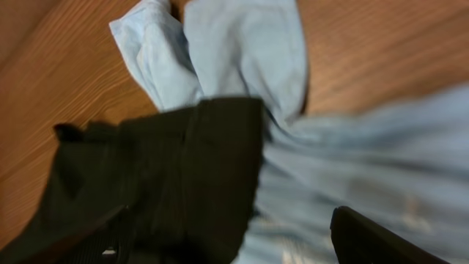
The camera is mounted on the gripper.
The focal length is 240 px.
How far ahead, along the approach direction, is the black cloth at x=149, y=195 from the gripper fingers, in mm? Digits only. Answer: 125
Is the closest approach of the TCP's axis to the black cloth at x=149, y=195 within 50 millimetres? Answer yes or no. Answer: No.
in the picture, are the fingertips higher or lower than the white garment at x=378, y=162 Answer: Lower.
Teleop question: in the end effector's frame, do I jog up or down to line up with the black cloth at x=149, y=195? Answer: down
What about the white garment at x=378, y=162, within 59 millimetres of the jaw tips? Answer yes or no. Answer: No.
